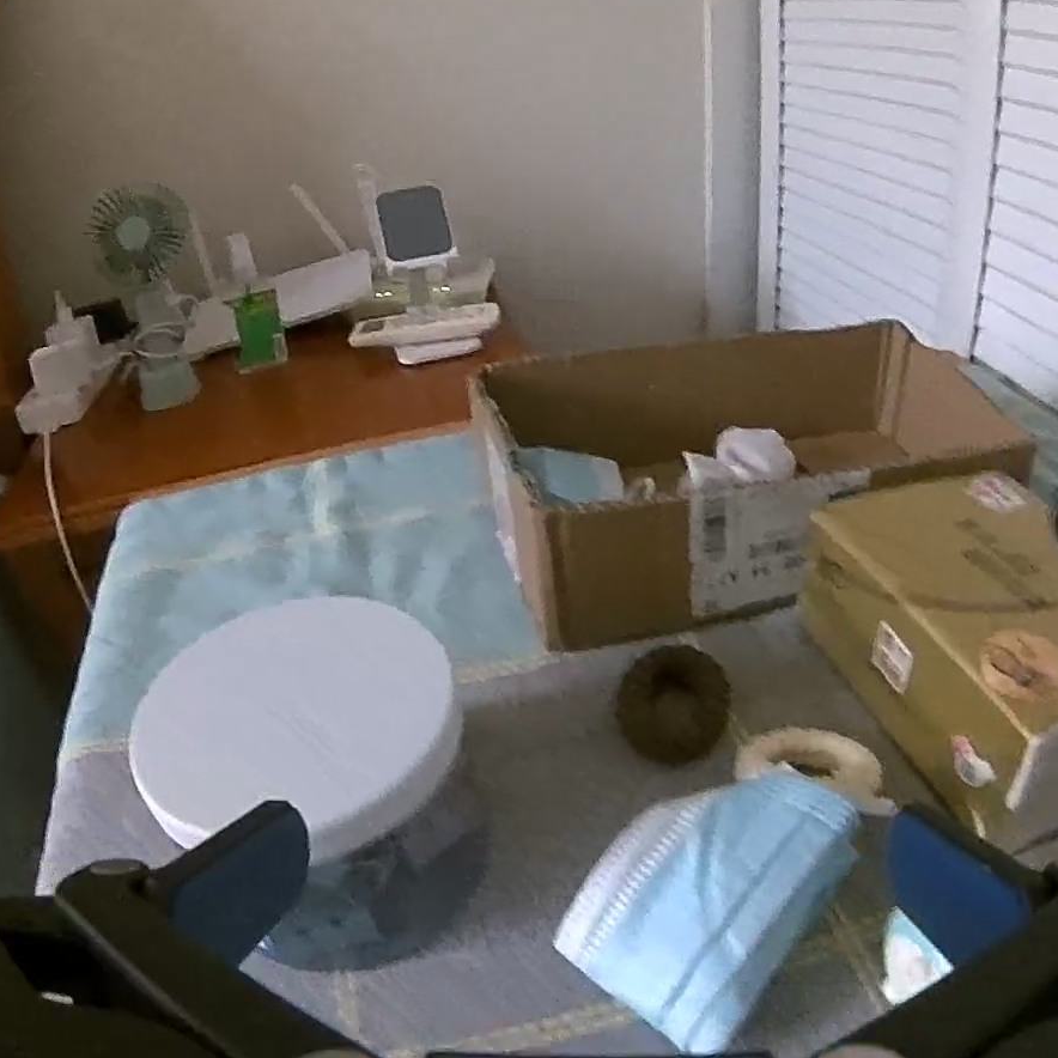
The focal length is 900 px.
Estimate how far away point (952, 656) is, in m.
0.258
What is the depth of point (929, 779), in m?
0.282
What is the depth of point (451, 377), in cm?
73.0
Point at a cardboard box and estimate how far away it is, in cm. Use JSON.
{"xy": [877, 408], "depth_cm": 47.1}
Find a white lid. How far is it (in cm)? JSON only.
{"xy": [324, 705], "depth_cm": 23.9}
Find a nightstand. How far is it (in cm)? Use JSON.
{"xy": [339, 397], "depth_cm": 71.4}
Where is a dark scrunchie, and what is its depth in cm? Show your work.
Position in the image: (670, 700)
Edges: (633, 663), (715, 746)
Apparent span = sqrt((715 - 633)**2 + (746 - 663)**2) = 117 px
Actual span ~ 4.3 cm
Distance = focal length * actual span / apparent span = 900 * 4.3 / 117 = 33.1 cm
